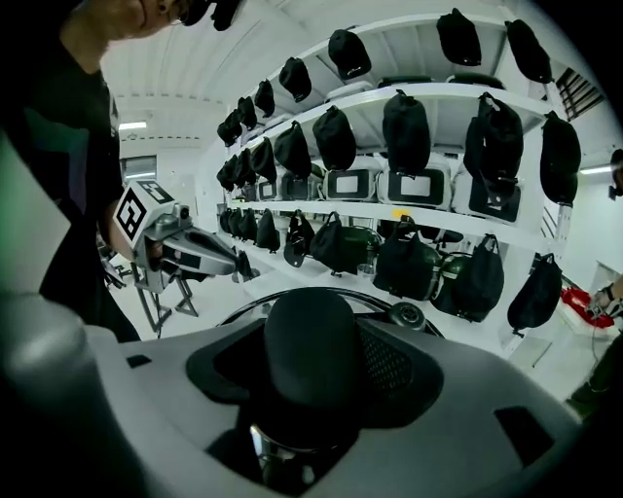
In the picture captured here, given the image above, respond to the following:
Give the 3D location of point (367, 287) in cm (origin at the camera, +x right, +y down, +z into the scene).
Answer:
(28.6, 19.9, 69.5)

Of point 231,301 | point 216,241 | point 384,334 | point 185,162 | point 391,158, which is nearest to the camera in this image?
point 384,334

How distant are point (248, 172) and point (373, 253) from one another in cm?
91.0

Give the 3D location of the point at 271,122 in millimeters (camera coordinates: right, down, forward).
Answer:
(-301, -965, 900)

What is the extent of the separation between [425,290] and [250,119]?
143.2 cm

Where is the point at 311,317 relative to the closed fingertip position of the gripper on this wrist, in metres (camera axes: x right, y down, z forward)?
(0.007, -0.003, -0.007)

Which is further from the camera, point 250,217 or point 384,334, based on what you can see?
point 250,217

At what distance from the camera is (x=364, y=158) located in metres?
0.631

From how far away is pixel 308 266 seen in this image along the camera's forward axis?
89.8 cm

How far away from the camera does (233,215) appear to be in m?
1.074

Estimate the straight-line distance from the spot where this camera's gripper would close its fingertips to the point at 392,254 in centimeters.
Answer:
40.0

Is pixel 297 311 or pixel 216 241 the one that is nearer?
pixel 297 311

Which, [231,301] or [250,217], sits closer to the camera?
[250,217]

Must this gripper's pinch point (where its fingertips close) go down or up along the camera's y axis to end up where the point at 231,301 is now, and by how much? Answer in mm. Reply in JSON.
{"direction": "down", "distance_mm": 558}

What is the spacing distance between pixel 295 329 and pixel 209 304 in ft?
6.086

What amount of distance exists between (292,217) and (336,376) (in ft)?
2.286

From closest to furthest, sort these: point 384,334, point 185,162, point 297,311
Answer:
point 384,334, point 297,311, point 185,162

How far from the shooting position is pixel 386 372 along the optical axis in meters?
0.062

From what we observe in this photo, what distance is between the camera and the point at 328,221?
0.582 metres

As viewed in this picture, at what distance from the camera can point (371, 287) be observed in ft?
2.273

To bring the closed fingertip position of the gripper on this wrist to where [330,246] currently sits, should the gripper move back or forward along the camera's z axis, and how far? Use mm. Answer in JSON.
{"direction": "forward", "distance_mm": 418}

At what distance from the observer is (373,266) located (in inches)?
27.73

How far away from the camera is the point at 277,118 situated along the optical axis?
85.6 cm

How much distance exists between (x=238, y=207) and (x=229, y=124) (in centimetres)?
68.9

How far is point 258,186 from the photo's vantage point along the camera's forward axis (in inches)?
45.10

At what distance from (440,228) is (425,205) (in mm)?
212

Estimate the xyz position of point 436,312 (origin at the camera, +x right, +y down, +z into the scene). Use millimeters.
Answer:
(549, 283, 490)
